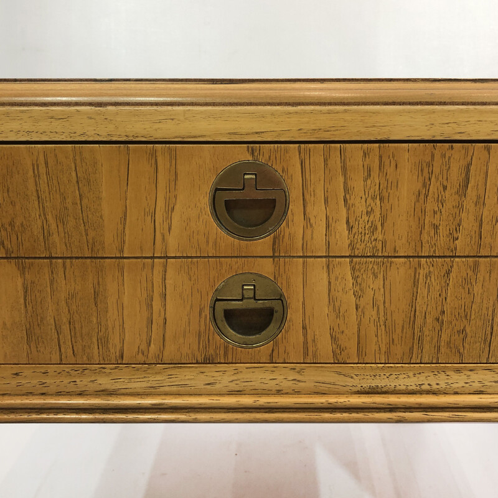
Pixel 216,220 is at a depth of twenty inches.
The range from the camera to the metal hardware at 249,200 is twenty-one inches.
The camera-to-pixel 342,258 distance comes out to twenty-one inches.
